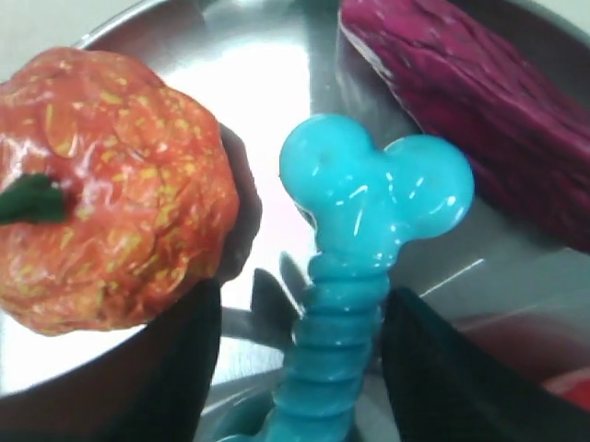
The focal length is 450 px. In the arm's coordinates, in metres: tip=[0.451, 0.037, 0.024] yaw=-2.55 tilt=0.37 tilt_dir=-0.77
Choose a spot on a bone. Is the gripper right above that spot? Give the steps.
Bone: pixel (347, 312)
Going straight down, the gripper lands at: (301, 322)
Error right in the image: about 0.012 m
Error up in the image: about 0.004 m
Image right, in the arm's axes = (cos(yaw), sin(yaw)) = (cos(-2.55), sin(-2.55)) = (-0.830, -0.558)
Image up, in the arm's axes = (-sin(yaw), cos(yaw)) = (0.558, -0.830)
Move = error right * image right + error up * image up = 0.012 * (-0.830, -0.558) + 0.004 * (0.558, -0.830) = (-0.008, -0.010) m
Target = tip + move = (0.451, 0.037) + (-0.008, -0.010) = (0.443, 0.027) m
Distance to move = sqrt((-0.008)^2 + (-0.010)^2) = 0.013 m
Lined up (within 0.02 m)? 0.013 < 0.02, so yes
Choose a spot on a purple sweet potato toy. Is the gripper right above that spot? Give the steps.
Purple sweet potato toy: pixel (479, 120)
Going straight down, the gripper lands at: (301, 322)
Error right in the image: about 0.048 m
Error up in the image: about 0.058 m
Image right, in the arm's axes = (cos(yaw), sin(yaw)) = (cos(-2.55), sin(-2.55)) = (-0.830, -0.558)
Image up, in the arm's axes = (-sin(yaw), cos(yaw)) = (0.558, -0.830)
Move = error right * image right + error up * image up = 0.048 * (-0.830, -0.558) + 0.058 * (0.558, -0.830) = (-0.007, -0.075) m
Target = tip + move = (0.451, 0.037) + (-0.007, -0.075) = (0.444, -0.038) m
Distance to move = sqrt((-0.007)^2 + (-0.075)^2) = 0.075 m
Lined up (within 0.02 m)? 0.075 >= 0.02, so no
